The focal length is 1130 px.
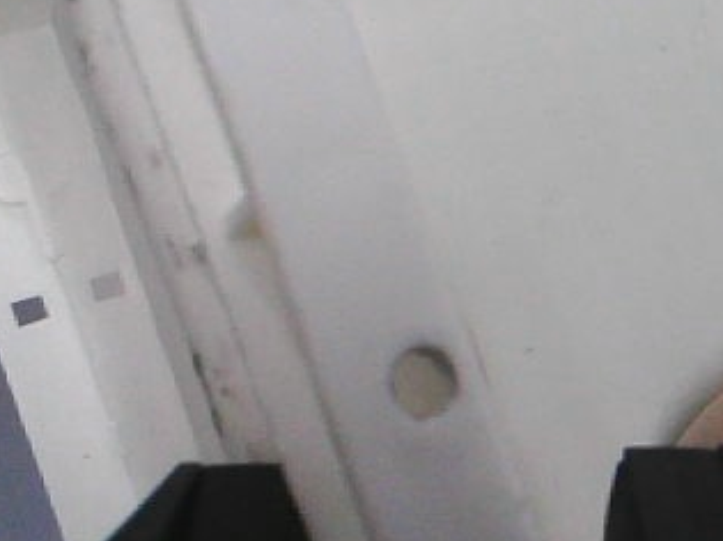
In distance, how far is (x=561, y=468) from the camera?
331 millimetres

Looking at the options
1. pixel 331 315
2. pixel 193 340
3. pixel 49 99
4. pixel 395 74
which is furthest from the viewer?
pixel 395 74

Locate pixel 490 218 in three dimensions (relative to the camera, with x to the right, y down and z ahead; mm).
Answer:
(40, -16, 351)

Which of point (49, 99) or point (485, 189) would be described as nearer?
point (49, 99)

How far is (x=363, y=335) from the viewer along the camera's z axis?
88 millimetres

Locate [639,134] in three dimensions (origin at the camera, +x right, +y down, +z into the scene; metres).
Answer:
(0.095, -0.047, 0.381)

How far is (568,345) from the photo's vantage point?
351mm

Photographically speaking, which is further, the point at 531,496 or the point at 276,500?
the point at 531,496

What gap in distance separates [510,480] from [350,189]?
0.027 metres

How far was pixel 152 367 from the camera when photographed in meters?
0.239

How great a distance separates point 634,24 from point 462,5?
6.7cm

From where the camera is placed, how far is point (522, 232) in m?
0.356

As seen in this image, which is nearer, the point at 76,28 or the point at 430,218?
the point at 76,28

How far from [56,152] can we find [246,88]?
0.599 ft

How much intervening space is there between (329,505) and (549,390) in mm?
251

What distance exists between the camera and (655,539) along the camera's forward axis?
3.51 inches

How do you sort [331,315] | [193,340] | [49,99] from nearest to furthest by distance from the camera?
[331,315] < [193,340] < [49,99]

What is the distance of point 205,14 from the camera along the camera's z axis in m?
0.088

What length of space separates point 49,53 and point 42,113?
3.0cm

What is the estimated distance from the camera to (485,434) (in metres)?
0.091

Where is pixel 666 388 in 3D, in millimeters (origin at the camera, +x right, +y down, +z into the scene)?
(99, 39, 363)

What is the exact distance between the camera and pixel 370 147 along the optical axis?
0.090 m

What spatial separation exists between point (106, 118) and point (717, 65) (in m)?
0.312
